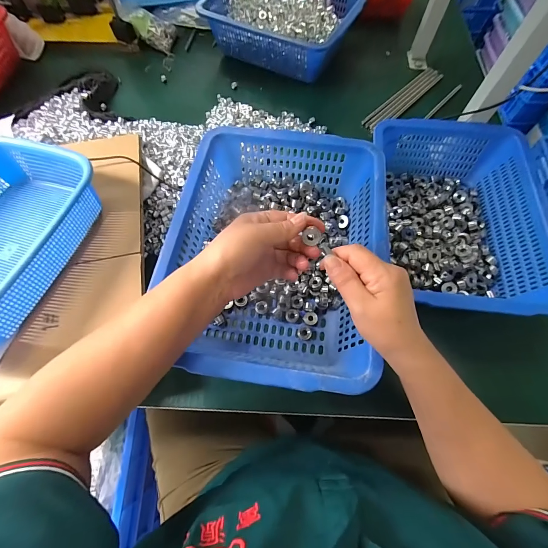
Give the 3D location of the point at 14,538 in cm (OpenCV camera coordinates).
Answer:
(-14.9, 15.2, 16.7)

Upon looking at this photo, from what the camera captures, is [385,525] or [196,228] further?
[196,228]

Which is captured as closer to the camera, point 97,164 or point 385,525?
point 385,525

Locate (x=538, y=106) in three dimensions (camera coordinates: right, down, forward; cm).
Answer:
(126.7, -80.3, 139.0)

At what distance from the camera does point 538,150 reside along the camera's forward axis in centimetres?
129.7

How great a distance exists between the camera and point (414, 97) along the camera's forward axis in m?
0.628

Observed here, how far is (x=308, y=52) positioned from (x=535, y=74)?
1.398 m

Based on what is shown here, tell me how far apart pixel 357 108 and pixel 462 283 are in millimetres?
437

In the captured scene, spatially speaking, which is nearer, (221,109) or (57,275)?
(57,275)

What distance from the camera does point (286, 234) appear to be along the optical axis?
0.291 metres

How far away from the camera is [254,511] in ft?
0.692

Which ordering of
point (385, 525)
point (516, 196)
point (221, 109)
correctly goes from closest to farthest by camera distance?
1. point (385, 525)
2. point (516, 196)
3. point (221, 109)

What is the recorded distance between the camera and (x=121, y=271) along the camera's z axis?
39.8cm

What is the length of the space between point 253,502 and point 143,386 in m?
0.134

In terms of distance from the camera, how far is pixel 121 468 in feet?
2.117

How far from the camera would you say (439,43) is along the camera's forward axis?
2.279ft

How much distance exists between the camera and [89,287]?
389 millimetres

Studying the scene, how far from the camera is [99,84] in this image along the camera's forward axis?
62.3cm

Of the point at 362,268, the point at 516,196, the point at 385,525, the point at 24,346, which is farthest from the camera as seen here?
the point at 516,196

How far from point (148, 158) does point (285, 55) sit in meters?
0.368

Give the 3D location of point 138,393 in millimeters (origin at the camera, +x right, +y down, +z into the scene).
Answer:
(-125, 110, 267)

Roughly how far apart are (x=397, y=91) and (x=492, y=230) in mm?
386

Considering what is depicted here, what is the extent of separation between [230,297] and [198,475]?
1.217 feet
